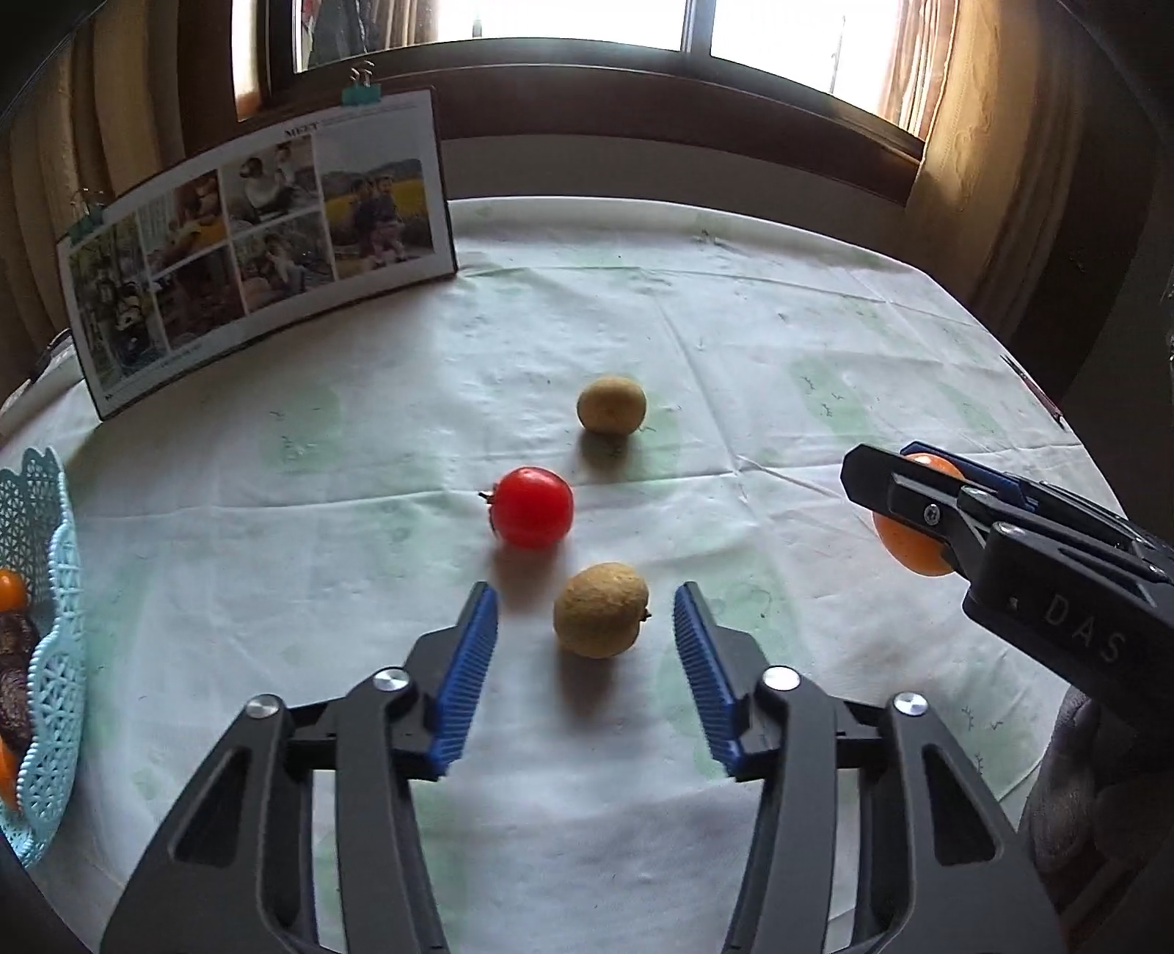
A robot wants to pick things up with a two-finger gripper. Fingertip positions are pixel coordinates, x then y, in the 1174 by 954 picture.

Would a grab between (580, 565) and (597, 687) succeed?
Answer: Yes

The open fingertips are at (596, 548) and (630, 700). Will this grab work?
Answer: Yes

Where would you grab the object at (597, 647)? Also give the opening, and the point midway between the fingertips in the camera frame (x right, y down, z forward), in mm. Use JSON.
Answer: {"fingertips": [[520, 601], [674, 639]], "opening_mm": 48, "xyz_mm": [4, 42, 131]}

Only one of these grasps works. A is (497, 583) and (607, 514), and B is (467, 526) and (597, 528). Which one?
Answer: B

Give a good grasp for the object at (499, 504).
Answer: [[478, 557], [585, 492]]

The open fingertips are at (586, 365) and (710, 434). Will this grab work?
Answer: No

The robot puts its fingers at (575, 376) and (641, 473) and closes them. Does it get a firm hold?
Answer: Yes

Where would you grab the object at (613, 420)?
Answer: [[549, 384], [680, 454]]

